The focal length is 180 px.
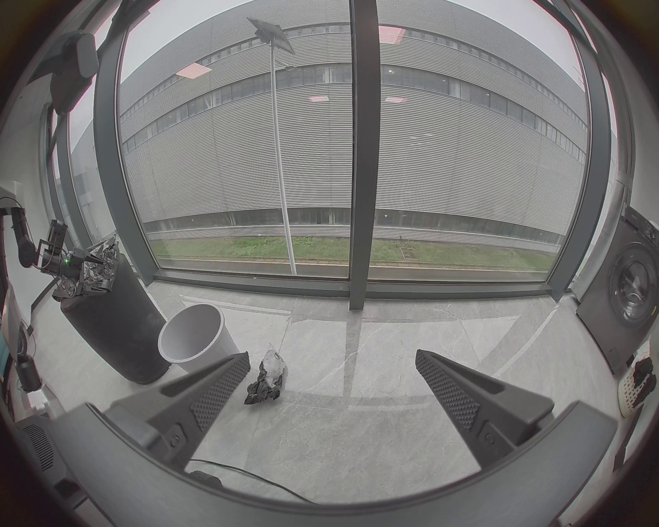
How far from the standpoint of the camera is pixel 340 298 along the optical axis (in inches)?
34.01

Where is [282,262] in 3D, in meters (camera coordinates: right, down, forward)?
(-0.242, -0.014, 0.929)

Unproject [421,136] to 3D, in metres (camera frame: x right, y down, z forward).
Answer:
(0.352, -0.489, 0.533)

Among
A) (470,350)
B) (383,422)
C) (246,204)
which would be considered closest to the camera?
(383,422)

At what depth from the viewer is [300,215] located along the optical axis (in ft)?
2.552

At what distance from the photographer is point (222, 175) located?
0.696 metres

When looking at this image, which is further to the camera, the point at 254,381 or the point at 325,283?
the point at 325,283

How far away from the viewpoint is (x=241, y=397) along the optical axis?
0.479 metres

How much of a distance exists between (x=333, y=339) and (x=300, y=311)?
0.695 ft

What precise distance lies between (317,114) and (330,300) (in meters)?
0.798

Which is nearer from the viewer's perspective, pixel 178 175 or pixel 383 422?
pixel 383 422

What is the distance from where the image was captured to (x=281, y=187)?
2.338ft

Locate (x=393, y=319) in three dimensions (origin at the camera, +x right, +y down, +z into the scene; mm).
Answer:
(285, 238, 742)

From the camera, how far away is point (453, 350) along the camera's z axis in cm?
57.6

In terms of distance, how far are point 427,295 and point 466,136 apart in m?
0.746

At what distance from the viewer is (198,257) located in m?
0.975

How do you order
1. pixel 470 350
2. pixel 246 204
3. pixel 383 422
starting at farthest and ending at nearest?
1. pixel 246 204
2. pixel 470 350
3. pixel 383 422

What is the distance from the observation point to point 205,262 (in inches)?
38.60

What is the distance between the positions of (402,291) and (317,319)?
429 mm

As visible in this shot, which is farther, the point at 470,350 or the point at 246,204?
the point at 246,204

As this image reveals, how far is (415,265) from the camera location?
2.796 feet

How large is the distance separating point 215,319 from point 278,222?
500mm

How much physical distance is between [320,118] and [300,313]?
807mm
